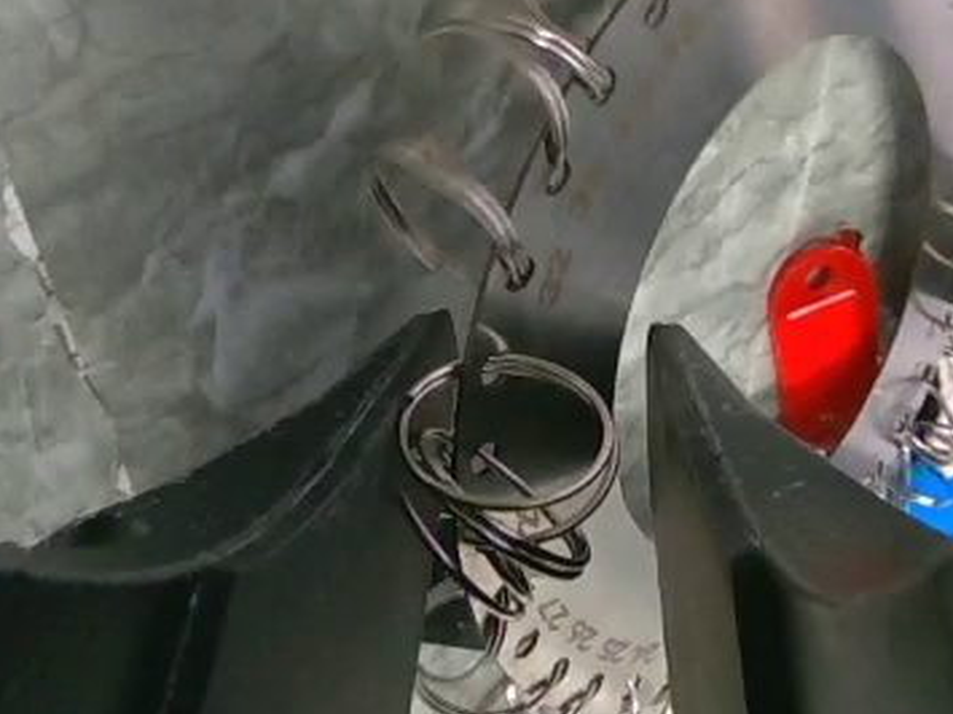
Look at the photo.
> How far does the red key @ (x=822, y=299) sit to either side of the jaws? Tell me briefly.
Looks like 5.0 cm right.
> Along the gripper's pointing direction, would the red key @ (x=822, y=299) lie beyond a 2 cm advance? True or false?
True.
